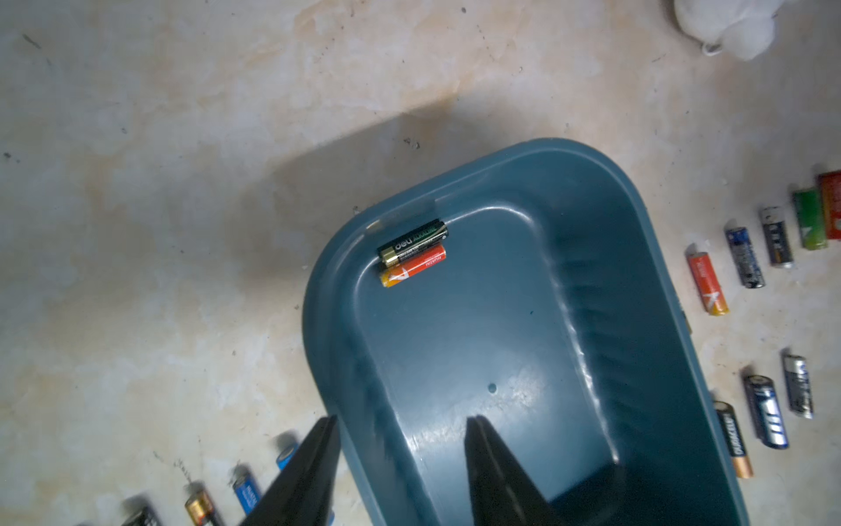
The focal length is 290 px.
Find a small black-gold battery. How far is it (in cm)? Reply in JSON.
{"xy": [430, 232], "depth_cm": 17.8}
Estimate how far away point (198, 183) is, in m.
0.17
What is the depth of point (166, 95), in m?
0.17
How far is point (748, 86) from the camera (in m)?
0.22
